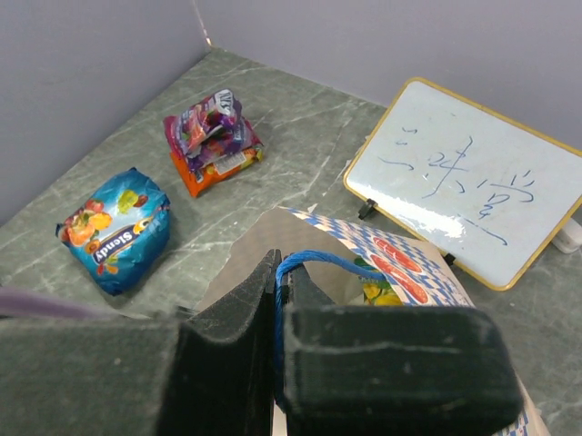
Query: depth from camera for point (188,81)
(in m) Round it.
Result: ~0.87 meters
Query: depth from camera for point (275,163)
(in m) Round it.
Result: ~0.69 meters
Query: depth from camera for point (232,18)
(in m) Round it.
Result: ~0.82 meters
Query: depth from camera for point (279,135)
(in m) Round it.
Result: ~0.73 meters
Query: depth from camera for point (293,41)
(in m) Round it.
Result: ~0.76 meters
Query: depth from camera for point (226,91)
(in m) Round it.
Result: ~0.66 meters
